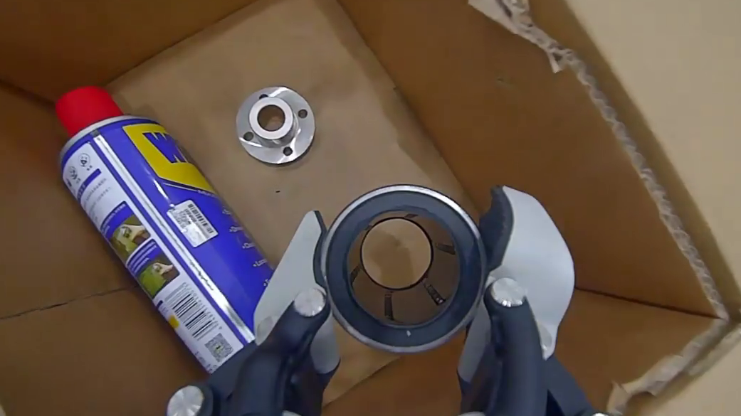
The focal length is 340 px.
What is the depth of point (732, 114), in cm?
10.5
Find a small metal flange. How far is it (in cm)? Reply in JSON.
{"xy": [274, 130], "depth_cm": 25.1}
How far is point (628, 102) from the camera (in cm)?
10.9
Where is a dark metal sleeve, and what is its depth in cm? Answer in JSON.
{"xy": [406, 269], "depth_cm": 25.2}
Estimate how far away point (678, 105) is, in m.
0.106
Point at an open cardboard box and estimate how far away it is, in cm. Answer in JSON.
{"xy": [590, 32], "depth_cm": 10.7}
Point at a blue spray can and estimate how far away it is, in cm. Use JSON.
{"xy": [154, 224], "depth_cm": 17.6}
